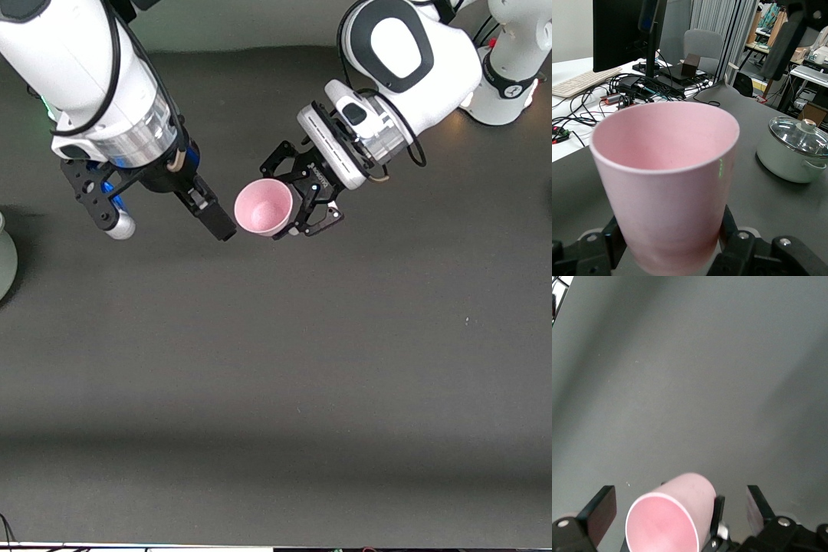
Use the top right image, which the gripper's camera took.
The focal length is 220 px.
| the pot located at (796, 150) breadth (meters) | 0.210 |
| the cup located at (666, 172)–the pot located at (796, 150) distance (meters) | 0.706 |
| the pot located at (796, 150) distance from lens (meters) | 0.691 |
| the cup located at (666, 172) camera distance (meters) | 0.075 |
